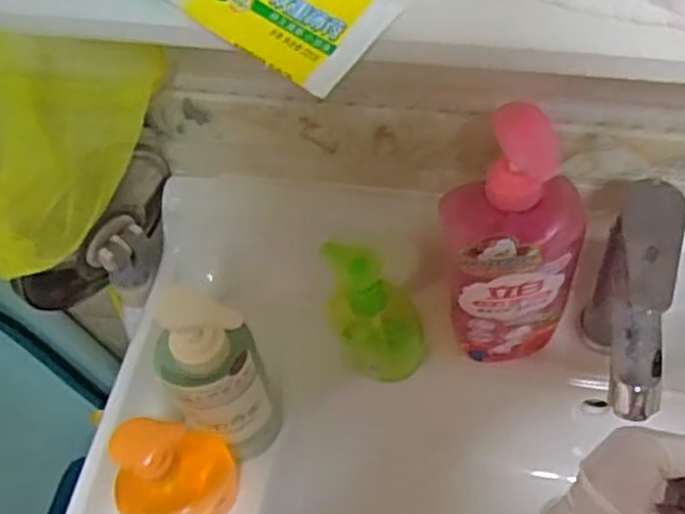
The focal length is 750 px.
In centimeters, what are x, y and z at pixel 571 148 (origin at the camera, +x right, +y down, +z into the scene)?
(17.2, -8.1, 56.0)

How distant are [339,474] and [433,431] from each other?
0.09 meters

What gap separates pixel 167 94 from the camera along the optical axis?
623mm

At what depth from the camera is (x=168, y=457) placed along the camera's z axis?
50.9cm

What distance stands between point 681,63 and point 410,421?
15.89 inches

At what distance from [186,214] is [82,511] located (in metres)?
0.27

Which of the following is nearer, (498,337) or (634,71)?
(634,71)

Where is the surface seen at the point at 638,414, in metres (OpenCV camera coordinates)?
(0.200, 0.107, 0.490)

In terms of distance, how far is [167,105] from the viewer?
63.6 centimetres

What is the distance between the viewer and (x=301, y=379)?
647 mm

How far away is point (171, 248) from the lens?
0.71 metres

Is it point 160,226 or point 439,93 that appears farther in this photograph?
point 160,226

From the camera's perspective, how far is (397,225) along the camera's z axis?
0.66 m

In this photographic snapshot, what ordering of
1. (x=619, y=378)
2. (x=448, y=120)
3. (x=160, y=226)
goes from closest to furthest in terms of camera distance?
(x=619, y=378) → (x=448, y=120) → (x=160, y=226)

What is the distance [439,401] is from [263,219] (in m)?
0.23

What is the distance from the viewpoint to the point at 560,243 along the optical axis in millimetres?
504

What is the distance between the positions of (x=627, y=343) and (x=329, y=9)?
30.6cm

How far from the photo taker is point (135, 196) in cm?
67.0

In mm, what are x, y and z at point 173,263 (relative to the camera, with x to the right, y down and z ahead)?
(-154, 7, 707)

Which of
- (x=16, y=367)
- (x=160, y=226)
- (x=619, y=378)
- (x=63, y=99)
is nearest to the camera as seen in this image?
(x=619, y=378)

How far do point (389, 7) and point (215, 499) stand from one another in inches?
15.79

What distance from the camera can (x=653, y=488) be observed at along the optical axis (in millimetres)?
272

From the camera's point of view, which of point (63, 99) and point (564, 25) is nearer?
point (564, 25)
